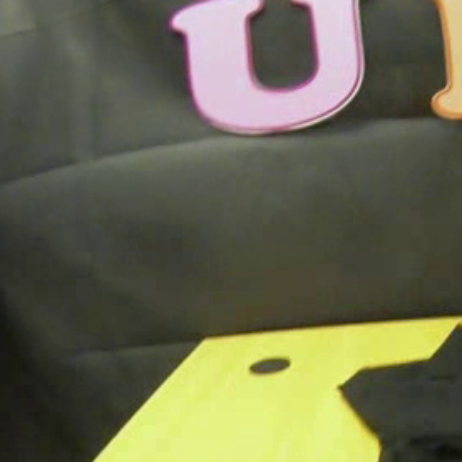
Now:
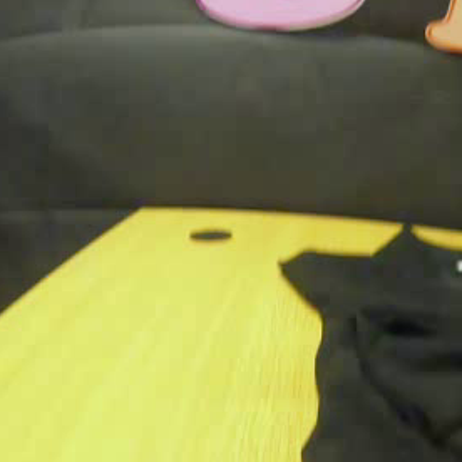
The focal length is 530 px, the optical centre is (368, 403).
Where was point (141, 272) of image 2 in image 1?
[206, 415]
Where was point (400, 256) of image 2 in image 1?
[456, 358]
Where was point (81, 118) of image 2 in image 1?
[123, 252]
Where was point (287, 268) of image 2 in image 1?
[345, 391]
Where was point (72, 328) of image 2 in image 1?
out of view
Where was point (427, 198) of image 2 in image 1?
out of view
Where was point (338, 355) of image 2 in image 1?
out of view
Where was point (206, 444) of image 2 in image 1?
out of view
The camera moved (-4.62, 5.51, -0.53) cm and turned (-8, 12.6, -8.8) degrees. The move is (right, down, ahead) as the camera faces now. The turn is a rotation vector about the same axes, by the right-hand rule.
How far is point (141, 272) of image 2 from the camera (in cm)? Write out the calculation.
Match in image 1: (206, 415)
Lens distortion: too large to triangulate
Estimated depth ≈ 48.3 cm
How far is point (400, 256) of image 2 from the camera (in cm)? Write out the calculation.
Match in image 1: (456, 358)
Lens distortion: too large to triangulate
Estimated depth ≈ 54.0 cm
